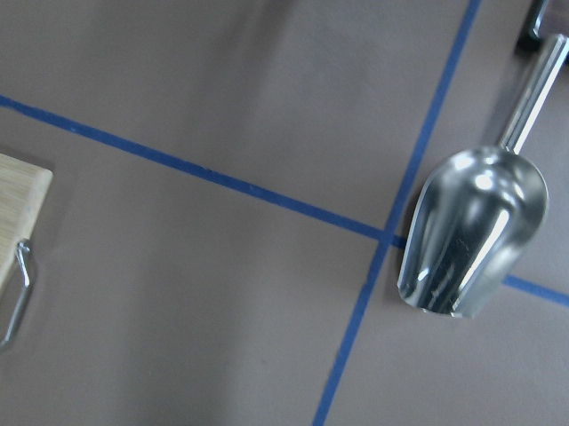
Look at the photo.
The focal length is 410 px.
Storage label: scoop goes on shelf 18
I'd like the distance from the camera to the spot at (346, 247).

36.0 cm

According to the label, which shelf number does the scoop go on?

Shelf 18

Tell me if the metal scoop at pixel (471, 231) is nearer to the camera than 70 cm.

yes

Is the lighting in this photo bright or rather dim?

Rather dim

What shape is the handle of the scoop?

It is long, straight and narrow.

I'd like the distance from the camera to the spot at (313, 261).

35.9 cm

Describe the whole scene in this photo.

A shiny metal scoop lies on a gray surface crossed by blue lines. At the left edge there is part of a pale, flat object with a curved metal piece beside it. A dark object is partly visible in the top right corner.

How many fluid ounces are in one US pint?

16 fluid ounces

